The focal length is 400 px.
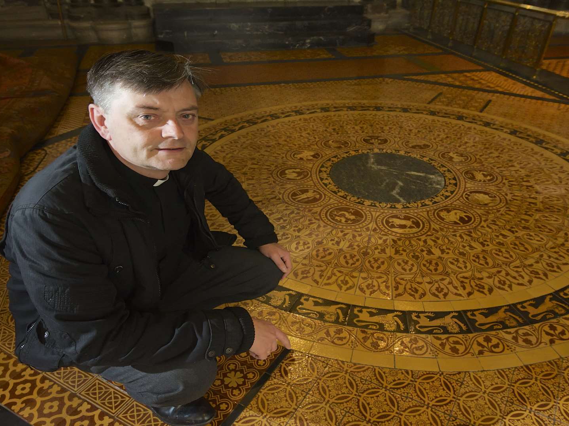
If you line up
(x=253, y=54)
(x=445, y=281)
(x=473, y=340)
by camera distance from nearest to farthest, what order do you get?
(x=473, y=340)
(x=445, y=281)
(x=253, y=54)

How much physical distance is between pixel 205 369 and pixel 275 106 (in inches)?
132

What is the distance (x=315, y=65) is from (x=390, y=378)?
193 inches

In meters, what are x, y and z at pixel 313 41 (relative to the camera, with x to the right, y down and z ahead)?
(0.48, -2.81, 6.57)

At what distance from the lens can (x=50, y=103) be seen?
3.79 m

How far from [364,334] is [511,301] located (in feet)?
2.54

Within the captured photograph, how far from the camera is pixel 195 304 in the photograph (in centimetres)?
151

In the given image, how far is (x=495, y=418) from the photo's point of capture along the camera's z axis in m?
1.43

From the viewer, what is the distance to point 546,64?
5757 mm

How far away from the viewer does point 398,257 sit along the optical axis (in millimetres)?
2206

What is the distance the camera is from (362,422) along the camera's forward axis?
4.71ft

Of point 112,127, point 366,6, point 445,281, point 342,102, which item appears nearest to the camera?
point 112,127

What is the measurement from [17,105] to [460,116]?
4065 millimetres

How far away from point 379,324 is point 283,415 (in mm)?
611

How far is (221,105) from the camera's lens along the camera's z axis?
417cm

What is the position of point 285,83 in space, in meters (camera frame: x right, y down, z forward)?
(0.01, -1.57, 4.87)

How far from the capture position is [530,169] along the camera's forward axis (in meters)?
3.02

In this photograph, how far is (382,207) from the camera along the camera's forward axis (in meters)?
2.63

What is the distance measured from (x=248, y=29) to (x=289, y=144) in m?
3.98

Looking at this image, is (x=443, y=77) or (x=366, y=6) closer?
(x=443, y=77)

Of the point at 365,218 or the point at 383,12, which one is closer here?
the point at 365,218

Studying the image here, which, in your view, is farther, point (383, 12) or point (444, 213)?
point (383, 12)

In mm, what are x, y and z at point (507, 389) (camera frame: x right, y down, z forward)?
(870, 687, 1525)
